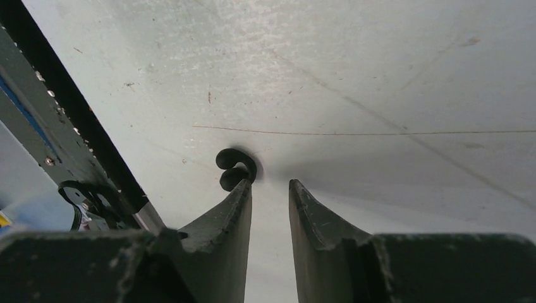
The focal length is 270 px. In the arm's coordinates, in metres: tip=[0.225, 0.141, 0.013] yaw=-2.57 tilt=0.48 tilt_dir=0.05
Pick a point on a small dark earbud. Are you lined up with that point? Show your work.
Small dark earbud: pixel (229, 157)
Spot straight below the gripper: (275, 174)
Gap right in the picture ≈ -0.026 m
Gap up in the picture ≈ 0.007 m
Picture right, in the arm's axes = (cos(yaw), sin(yaw)) = (cos(-2.57), sin(-2.57)) = (-0.841, -0.541)
Picture up, in the arm's axes = (-sin(yaw), cos(yaw)) = (0.541, -0.841)
Move = gap right × picture right + gap up × picture up = -0.026 × (-0.841, -0.541) + 0.007 × (0.541, -0.841) = (0.026, 0.008) m
New position = tip + move = (0.225, 0.141) + (0.026, 0.008) = (0.251, 0.149) m
Length of the move = √(0.026² + 0.008²) = 0.027 m
Lined up (within 0.02 m)? 0.027 ≥ 0.02, so no
